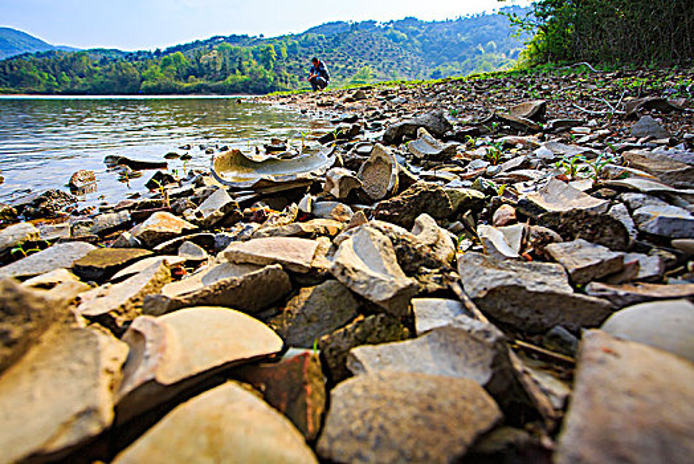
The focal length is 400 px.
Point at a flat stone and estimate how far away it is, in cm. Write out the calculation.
Position in the image: (529, 294)
Opposite edges: (458, 272), (604, 318)
Apparent size = sqrt((604 - 458)^2 + (318 - 272)^2) = 153 px
Physical size: about 16.0 cm
Distance from the camera = focal length * physical size / apparent size = 400 * 16.0 / 153 = 41.8 cm
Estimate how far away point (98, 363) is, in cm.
33.5
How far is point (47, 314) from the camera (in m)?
0.347
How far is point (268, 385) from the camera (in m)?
0.356
